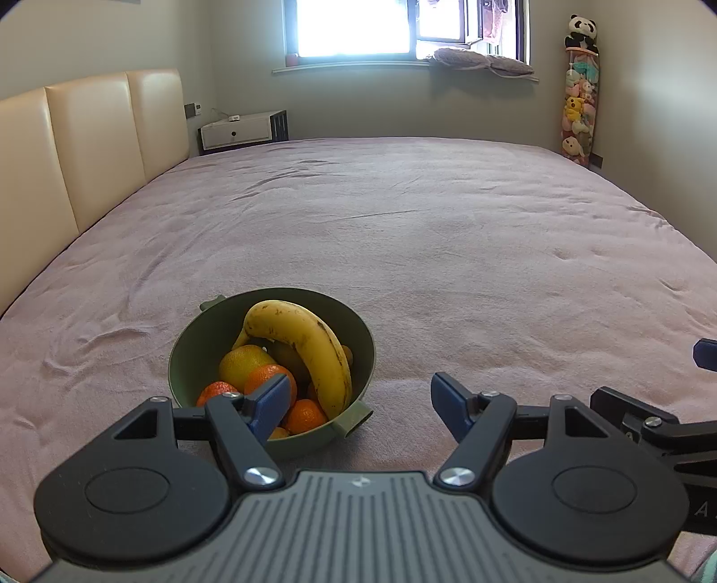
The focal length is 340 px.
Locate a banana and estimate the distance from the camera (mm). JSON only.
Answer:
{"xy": [309, 345], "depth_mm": 292}

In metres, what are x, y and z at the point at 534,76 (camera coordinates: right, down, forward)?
(1.261, -1.622, 1.784)

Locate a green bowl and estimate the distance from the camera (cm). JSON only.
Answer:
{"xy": [188, 354], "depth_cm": 30.5}

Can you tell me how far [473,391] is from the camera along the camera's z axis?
335mm

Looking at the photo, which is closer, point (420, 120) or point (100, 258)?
point (100, 258)

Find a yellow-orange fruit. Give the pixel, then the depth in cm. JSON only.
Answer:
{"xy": [240, 366], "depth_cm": 29.8}

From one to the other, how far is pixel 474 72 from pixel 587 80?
2.781 ft

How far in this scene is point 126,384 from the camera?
0.342m

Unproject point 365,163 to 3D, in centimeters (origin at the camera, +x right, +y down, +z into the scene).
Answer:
(1.6, -45.5, 106.2)

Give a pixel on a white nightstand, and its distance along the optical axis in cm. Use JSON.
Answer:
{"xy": [238, 130], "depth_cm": 169.6}

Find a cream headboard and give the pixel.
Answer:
[90,144]

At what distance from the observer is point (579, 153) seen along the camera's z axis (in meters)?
1.905

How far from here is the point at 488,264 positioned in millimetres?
533

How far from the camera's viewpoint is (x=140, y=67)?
1.027 m

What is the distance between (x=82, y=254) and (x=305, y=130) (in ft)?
5.857

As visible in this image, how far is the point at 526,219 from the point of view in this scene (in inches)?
26.72

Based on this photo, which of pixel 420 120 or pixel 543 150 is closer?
pixel 543 150

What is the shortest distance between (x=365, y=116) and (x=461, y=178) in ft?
4.715

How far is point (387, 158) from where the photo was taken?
3.667ft

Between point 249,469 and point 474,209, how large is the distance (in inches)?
29.91

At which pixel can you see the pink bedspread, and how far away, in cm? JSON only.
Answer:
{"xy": [426, 233], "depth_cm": 63.0}

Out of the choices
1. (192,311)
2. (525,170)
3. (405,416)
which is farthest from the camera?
(525,170)

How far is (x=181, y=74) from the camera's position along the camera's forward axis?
140.3 cm
